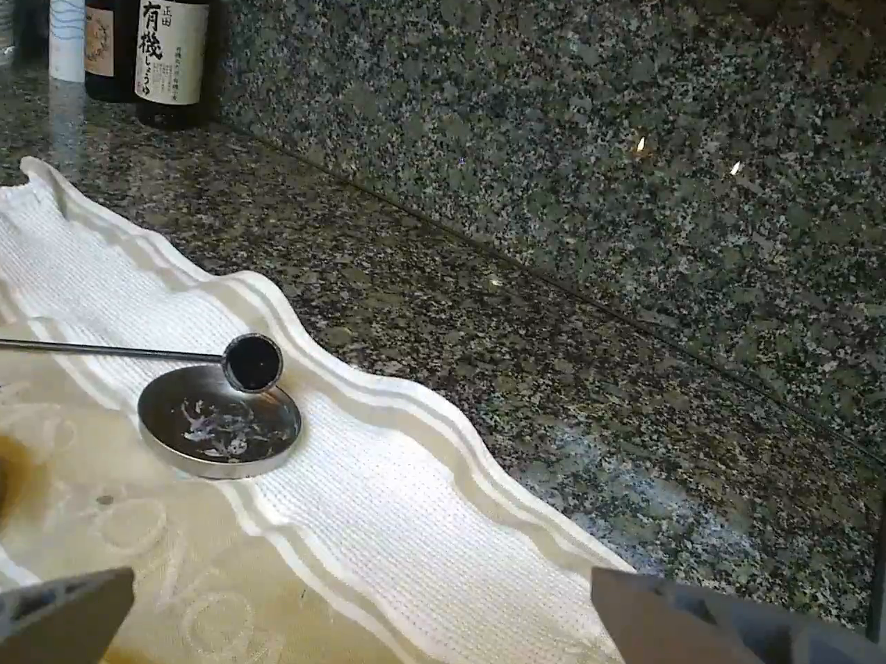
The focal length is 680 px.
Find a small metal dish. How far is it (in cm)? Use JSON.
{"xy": [212, 428], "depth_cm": 34.2}
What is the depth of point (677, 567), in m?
0.348
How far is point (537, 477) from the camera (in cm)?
38.2
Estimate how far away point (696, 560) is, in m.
0.356
